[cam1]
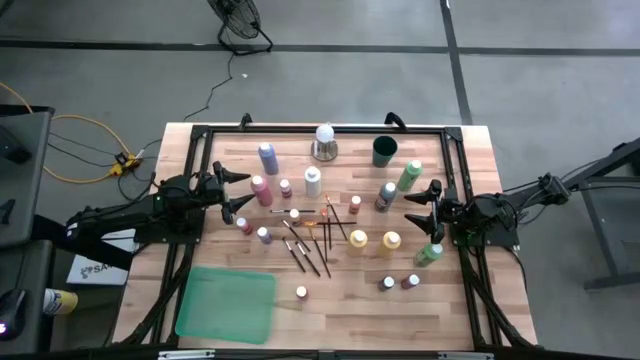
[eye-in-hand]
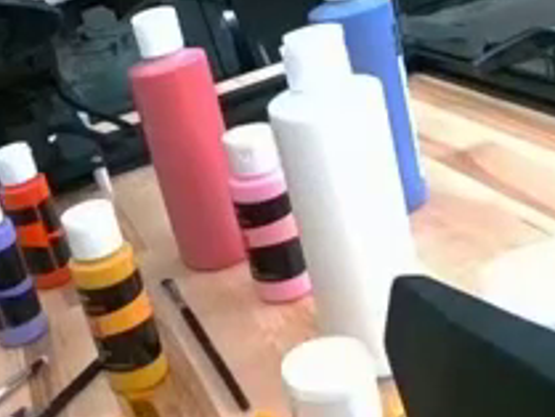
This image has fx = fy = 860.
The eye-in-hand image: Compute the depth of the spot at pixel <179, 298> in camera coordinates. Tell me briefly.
Its depth is about 53.0 cm.
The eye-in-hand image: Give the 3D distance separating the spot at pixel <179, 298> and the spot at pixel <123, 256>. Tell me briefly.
About 11.8 cm.
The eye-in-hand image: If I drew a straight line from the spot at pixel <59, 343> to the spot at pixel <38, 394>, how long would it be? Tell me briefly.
Straight line: 5.2 cm.
